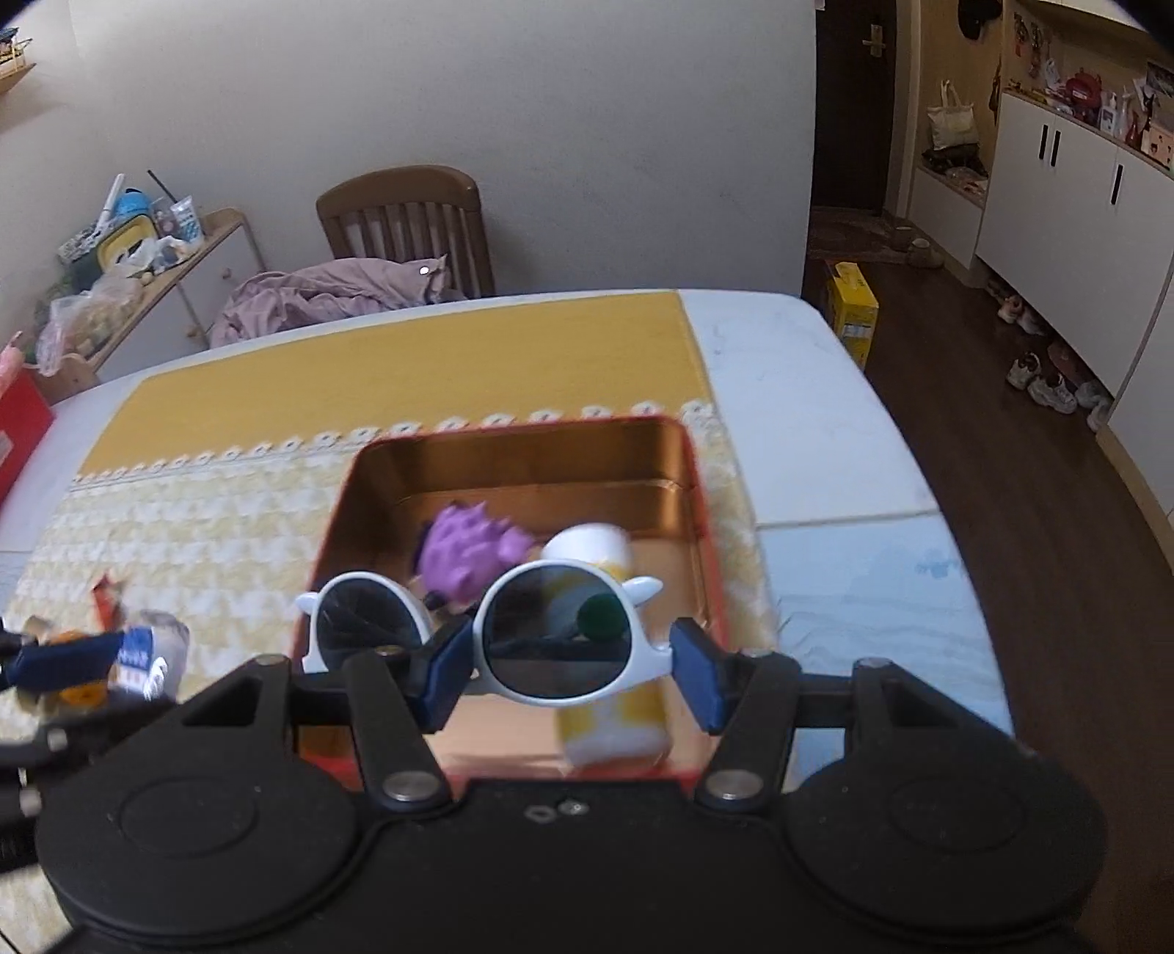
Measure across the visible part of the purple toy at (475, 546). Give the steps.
True span: about 4.4 cm
Opposite edges: (441, 594), (494, 520)
Apparent span = sqrt((494 - 441)^2 + (594 - 520)^2) = 91 px
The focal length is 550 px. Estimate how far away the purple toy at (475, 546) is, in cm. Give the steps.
Depth = focal length * true span / apparent span = 550 * 4.4 / 91 = 26.6 cm
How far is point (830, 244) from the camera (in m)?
2.11
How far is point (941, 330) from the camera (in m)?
1.65
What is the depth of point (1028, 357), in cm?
141.6
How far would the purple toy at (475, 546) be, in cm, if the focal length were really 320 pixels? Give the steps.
Depth = focal length * true span / apparent span = 320 * 4.4 / 91 = 15.5 cm
